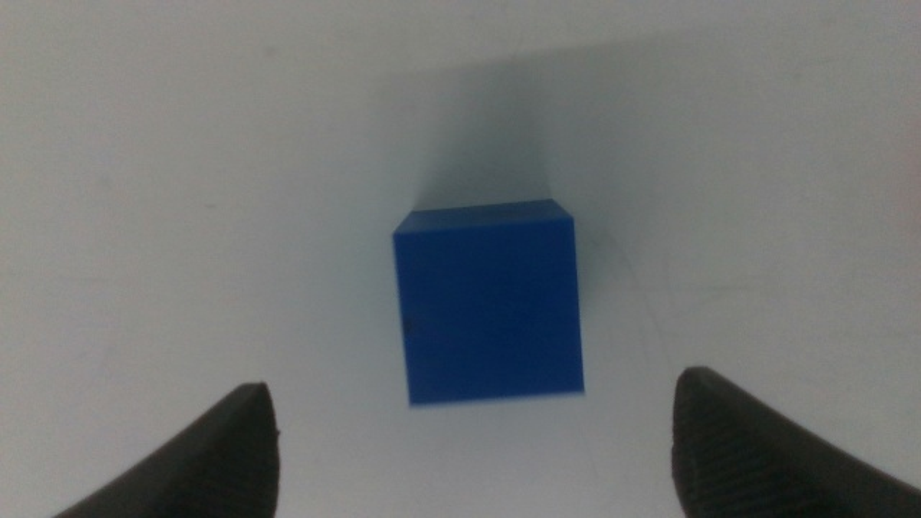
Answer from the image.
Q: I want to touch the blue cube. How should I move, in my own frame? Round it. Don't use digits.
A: zero inches to the right, zero inches up and two inches forward
